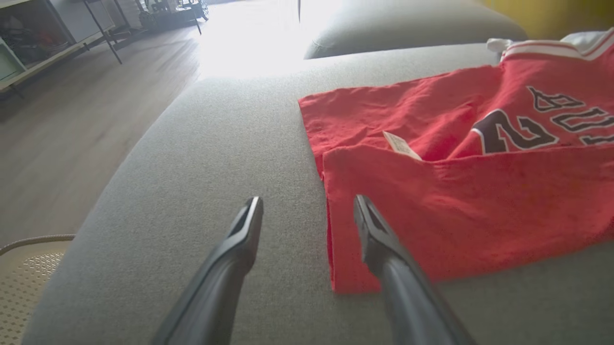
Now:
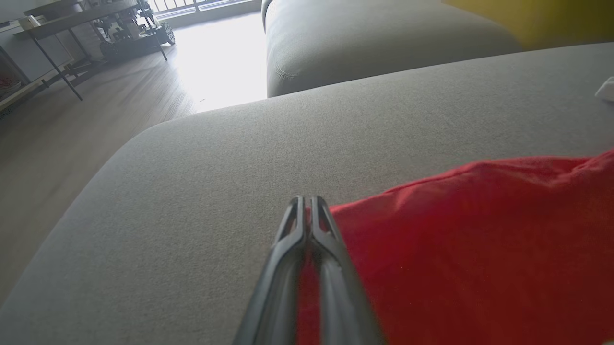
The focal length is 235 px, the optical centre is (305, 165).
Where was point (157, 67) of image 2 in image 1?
[192, 40]
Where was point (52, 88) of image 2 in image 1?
[92, 51]
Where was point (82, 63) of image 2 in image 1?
[122, 30]
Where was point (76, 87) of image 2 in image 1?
[117, 51]
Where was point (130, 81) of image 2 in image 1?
[167, 50]
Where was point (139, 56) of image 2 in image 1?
[175, 28]
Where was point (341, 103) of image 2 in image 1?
[367, 62]
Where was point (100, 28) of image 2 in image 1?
out of view
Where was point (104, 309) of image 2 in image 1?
[211, 156]
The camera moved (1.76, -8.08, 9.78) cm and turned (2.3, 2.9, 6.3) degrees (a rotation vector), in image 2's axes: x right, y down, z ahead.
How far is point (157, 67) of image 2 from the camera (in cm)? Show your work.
Match in image 1: (192, 40)
Lens distortion: small
Corrected for the turn = (192, 40) rotated by (-2.3, -2.9, -6.3) degrees = (167, 62)
Parallax in x = 167 - 157 = 10 px
Pixels from centre = 167 - 305 = -138 px
Depth = (focal length * move right - pixels from centre * move ahead) / parallax = (235 * 1.76 - (-138) * 9.78) / 10 = (413.6 - (-1349.64)) / 10 = 1763.24 / 10 = 176.3 cm
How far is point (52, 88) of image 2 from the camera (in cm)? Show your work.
Match in image 1: (92, 51)
Lens distortion: too large to triangulate
Depth by eye: about 185.4 cm
